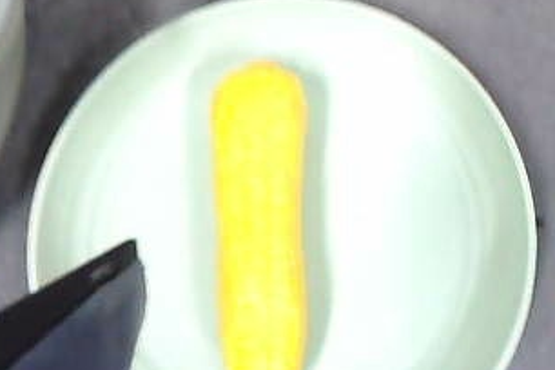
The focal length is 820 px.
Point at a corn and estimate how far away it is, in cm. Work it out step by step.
Position in the image: (258, 104)
Edges: (218, 237), (300, 237)
Apparent size = 300 − 218 = 82 px
Actual size ≈ 3.1 cm
Depth = focal length × actual size ÷ apparent size = 820 × 3.1 ÷ 82 = 31.0 cm
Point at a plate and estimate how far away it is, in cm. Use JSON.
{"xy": [416, 213], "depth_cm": 35.1}
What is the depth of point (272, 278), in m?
0.31
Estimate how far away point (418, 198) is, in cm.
35.3
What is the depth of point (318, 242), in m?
0.35
